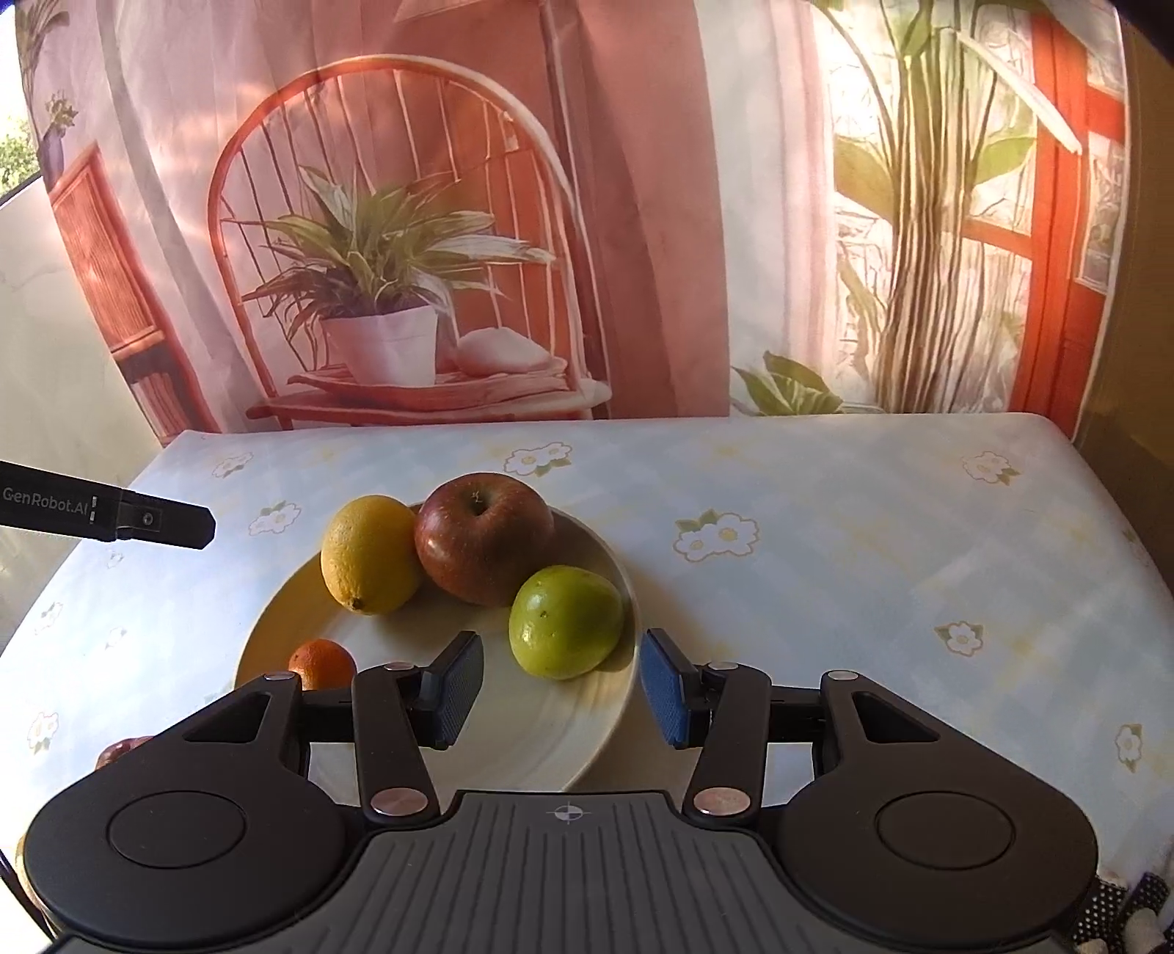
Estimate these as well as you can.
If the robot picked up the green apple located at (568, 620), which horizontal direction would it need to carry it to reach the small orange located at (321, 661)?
left
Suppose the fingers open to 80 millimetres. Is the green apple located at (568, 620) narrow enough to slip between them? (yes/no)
yes
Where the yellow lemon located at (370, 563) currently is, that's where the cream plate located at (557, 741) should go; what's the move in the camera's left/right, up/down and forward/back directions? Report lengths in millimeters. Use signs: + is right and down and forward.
[-91, -70, 42]
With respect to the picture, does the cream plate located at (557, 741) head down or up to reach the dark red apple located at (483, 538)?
up
